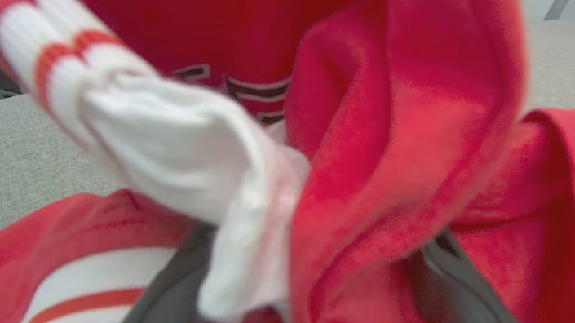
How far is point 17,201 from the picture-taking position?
0.203 m

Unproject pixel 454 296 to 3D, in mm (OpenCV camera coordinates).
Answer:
(32, 26, 72)

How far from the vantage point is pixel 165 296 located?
7.4 centimetres

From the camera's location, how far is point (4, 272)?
11.8 centimetres

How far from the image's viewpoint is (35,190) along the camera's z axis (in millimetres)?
209

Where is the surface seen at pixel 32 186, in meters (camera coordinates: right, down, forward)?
(-0.129, 0.013, 0.211)

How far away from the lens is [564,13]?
89.4cm

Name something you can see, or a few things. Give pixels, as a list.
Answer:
- clothing (394, 95)

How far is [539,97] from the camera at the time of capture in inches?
13.27

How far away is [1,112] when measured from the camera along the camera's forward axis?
269mm

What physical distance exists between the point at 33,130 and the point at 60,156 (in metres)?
0.036

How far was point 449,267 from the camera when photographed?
0.253 feet
